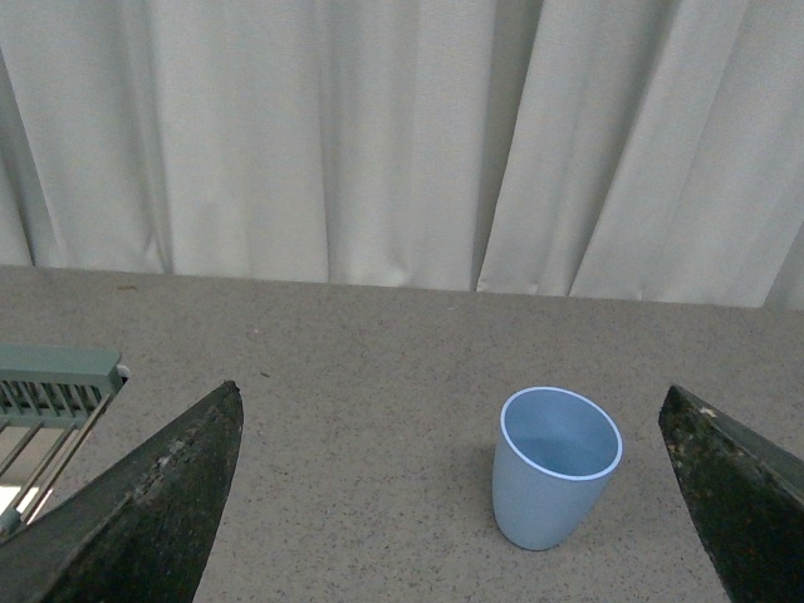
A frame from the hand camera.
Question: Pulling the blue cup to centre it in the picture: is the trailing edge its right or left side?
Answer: right

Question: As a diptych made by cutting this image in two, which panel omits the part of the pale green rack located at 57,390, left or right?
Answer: right

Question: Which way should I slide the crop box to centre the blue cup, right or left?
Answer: right

